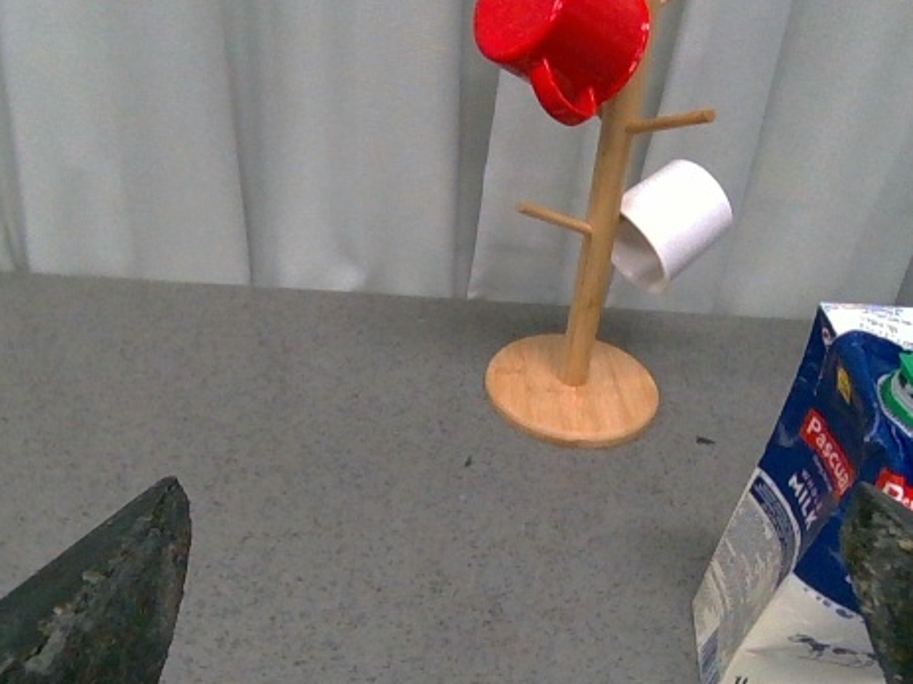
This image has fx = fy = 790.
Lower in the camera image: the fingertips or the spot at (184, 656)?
The spot at (184, 656).
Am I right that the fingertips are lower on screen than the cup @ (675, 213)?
Yes.
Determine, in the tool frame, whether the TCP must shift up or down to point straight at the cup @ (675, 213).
Down.
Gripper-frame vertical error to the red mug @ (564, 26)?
1.8 cm up.
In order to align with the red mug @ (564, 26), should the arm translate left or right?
Right.
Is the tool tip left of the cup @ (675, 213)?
Yes.
